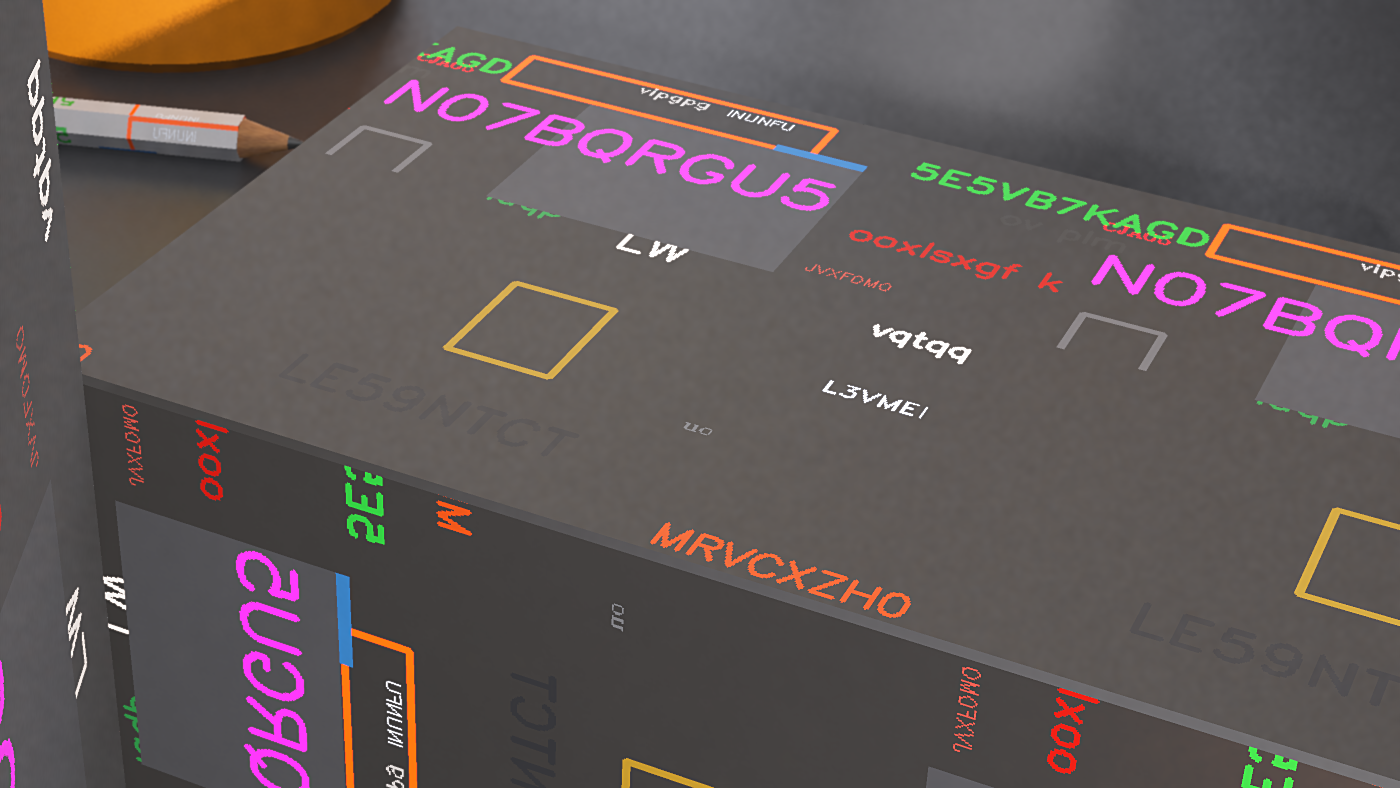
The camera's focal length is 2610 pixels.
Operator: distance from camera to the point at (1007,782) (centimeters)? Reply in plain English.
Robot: It's about 28.0 cm away.
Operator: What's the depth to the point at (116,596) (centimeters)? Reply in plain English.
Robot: The point at (116,596) sits about 32.7 cm away.
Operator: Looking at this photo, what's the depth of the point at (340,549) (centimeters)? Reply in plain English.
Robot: I'd estimate 30.6 cm.
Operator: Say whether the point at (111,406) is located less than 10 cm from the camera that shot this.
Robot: No
